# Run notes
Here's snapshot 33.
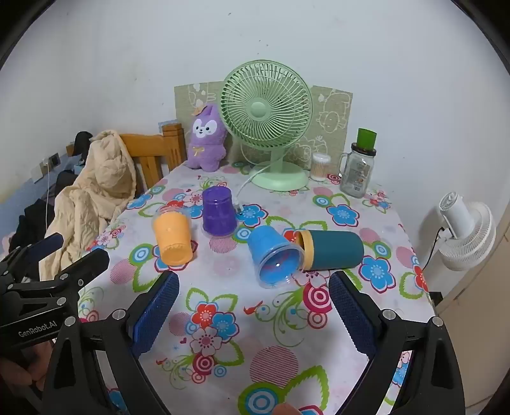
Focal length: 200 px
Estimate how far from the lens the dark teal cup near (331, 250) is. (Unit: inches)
The estimated depth of the dark teal cup near (331, 250) from the camera is 11.1in.
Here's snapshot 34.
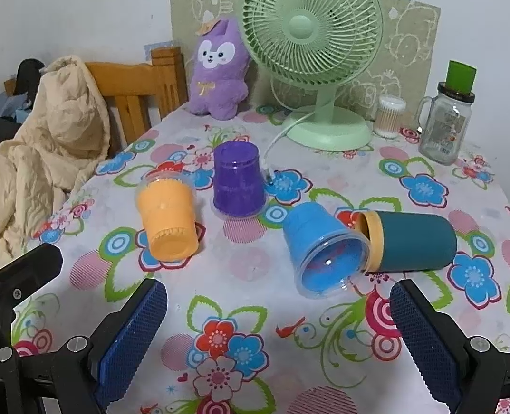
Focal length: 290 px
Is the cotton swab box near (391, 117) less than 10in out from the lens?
No
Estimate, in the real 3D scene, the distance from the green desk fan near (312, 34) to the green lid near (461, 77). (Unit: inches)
The distance from the green desk fan near (312, 34) to the green lid near (461, 77) is 10.6in.
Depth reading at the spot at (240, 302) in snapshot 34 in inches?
The spot at (240, 302) in snapshot 34 appears at a camera distance of 11.0in.
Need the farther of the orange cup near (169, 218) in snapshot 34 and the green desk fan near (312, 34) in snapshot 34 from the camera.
Seen from the camera, of the orange cup near (169, 218) in snapshot 34 and the green desk fan near (312, 34) in snapshot 34 the further one is the green desk fan.
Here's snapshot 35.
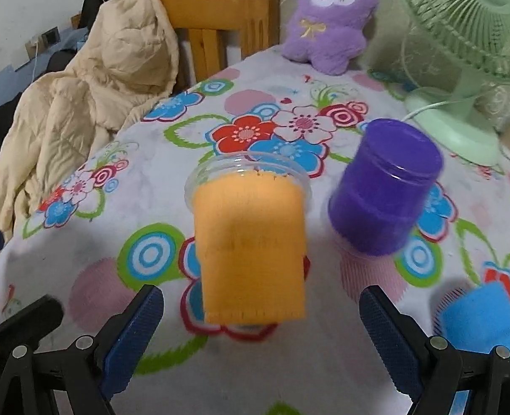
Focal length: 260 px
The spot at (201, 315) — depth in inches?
Relative to the camera, the spot at (201, 315) sits at a depth of 6.0in.
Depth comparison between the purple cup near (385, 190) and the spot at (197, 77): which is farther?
Between the purple cup near (385, 190) and the spot at (197, 77), the object deeper in the scene is the spot at (197, 77).
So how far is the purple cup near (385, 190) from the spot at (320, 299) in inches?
A string stretched from the purple cup near (385, 190) to the spot at (320, 299) would measure 3.2in.
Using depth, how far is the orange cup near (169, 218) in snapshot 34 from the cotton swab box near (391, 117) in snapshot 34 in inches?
The real-world distance between the orange cup near (169, 218) in snapshot 34 and the cotton swab box near (391, 117) in snapshot 34 is approximately 17.8in.
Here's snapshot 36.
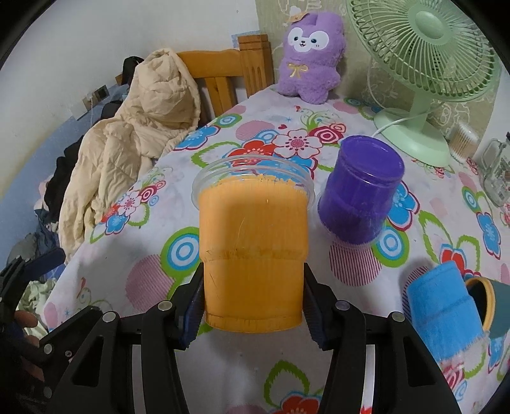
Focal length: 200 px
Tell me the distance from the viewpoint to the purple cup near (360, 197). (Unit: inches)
The purple cup near (360, 197) lies at roughly 5.0in from the camera.
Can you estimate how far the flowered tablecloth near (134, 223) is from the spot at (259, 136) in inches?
Going straight from the spot at (259, 136) to the flowered tablecloth near (134, 223) covers 8.6in.
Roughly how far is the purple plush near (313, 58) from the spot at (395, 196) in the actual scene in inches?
The spot at (395, 196) lies at a distance from the purple plush near (313, 58) of about 11.6in.
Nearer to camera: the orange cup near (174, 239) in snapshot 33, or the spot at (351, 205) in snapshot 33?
In the comparison between the orange cup near (174, 239) in snapshot 33 and the spot at (351, 205) in snapshot 33, the closer to the camera is the orange cup near (174, 239) in snapshot 33.
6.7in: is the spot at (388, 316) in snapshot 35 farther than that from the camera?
No
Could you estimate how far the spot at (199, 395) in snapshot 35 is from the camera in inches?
The distance between the lens and the spot at (199, 395) in snapshot 35 is 4.8in.
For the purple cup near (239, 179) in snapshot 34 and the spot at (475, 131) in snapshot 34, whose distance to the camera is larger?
As for the purple cup near (239, 179) in snapshot 34 and the spot at (475, 131) in snapshot 34, the farther away is the spot at (475, 131) in snapshot 34.
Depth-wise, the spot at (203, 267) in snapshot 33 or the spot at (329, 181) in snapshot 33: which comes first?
From the camera's viewpoint, the closer of the spot at (203, 267) in snapshot 33 and the spot at (329, 181) in snapshot 33 is the spot at (203, 267) in snapshot 33.
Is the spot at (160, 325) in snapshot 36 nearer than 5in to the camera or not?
Yes
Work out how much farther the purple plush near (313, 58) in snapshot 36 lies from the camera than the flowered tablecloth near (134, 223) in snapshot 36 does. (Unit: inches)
With the flowered tablecloth near (134, 223) in snapshot 36 set to zero depth, the purple plush near (313, 58) in snapshot 36 sits at 2.1in.
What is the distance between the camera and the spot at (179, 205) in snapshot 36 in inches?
The z-distance from the camera to the spot at (179, 205) in snapshot 36 is 8.6in.
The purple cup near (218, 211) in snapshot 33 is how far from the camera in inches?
The purple cup near (218, 211) in snapshot 33 sits 13.4in from the camera.
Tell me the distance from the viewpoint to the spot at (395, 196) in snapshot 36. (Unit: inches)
The spot at (395, 196) in snapshot 36 is at a depth of 7.5in.
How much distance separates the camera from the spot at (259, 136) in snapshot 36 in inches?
The distance from the camera to the spot at (259, 136) in snapshot 36 comes out to 11.1in.
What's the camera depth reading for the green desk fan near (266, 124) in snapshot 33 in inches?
The estimated depth of the green desk fan near (266, 124) in snapshot 33 from the camera is 15.2in.
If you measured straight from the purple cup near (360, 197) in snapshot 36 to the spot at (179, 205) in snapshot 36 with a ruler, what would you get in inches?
distance from the purple cup near (360, 197) in snapshot 36 to the spot at (179, 205) in snapshot 36 is roughly 7.4in
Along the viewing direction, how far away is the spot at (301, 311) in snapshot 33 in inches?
From where the picture was taken, the spot at (301, 311) in snapshot 33 is about 9.9in away.
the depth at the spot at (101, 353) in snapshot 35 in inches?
The spot at (101, 353) in snapshot 35 is at a depth of 2.4in.
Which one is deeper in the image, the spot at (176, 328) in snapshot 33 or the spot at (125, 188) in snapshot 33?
Of the spot at (125, 188) in snapshot 33 and the spot at (176, 328) in snapshot 33, the one farther from the camera is the spot at (125, 188) in snapshot 33.
